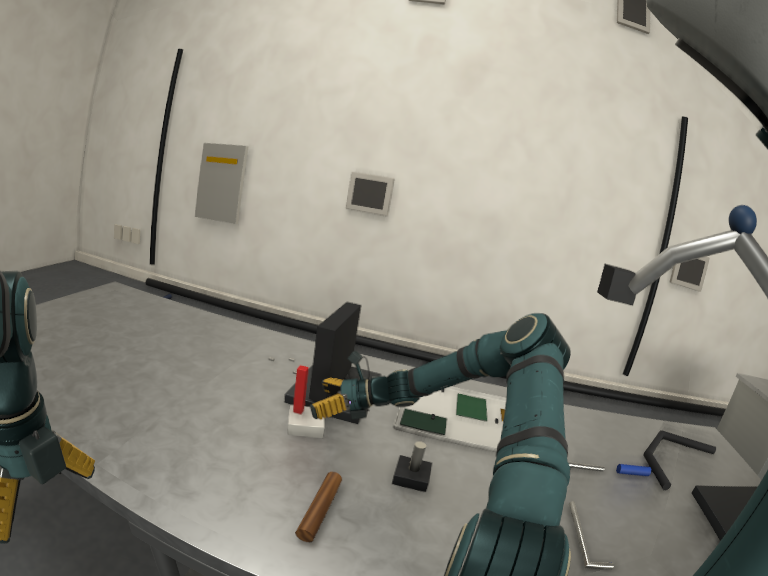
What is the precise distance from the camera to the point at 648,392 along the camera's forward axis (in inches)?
129.12

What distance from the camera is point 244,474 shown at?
745mm

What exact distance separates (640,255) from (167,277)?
503.3 cm

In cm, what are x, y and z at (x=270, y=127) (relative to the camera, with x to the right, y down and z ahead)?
(-112.6, -159.2, 359.4)

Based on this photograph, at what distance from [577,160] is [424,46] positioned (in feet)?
5.663

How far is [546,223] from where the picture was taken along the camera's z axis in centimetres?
327.7

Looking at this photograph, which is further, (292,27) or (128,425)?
(292,27)

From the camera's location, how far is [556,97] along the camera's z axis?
9.883ft

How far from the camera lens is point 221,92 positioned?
11.856 feet

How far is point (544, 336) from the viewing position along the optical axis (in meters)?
0.560

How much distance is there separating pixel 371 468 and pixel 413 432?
0.197m

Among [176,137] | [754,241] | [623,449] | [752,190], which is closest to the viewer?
[754,241]

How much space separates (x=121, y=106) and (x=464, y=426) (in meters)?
5.310

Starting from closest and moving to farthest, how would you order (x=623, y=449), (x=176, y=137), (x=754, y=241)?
(x=754, y=241), (x=623, y=449), (x=176, y=137)

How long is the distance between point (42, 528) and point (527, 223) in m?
3.905

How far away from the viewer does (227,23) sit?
11.260 feet

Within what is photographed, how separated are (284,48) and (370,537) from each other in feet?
13.438

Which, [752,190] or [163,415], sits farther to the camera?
[752,190]

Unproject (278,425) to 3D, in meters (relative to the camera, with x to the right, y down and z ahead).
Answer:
(-0.270, 0.352, 0.946)

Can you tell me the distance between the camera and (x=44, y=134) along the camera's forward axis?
134.01 inches

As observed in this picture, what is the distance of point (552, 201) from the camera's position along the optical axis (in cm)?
322.5

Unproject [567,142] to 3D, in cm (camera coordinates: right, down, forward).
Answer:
(162.5, -128.9, 308.3)
